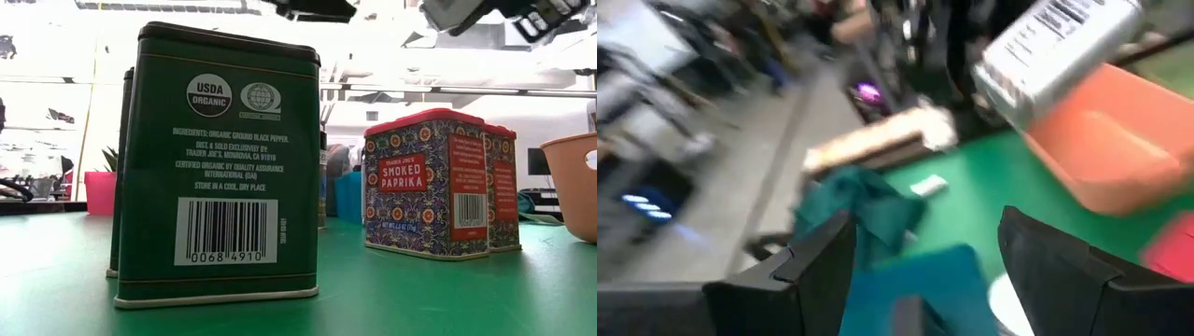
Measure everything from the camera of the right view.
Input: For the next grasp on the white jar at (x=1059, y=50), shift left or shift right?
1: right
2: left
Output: 1
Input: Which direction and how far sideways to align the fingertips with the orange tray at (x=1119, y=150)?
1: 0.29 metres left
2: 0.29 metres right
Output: 2
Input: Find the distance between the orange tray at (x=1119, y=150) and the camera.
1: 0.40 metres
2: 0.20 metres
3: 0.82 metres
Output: 1
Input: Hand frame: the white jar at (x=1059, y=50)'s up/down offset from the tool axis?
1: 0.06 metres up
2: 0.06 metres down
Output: 1
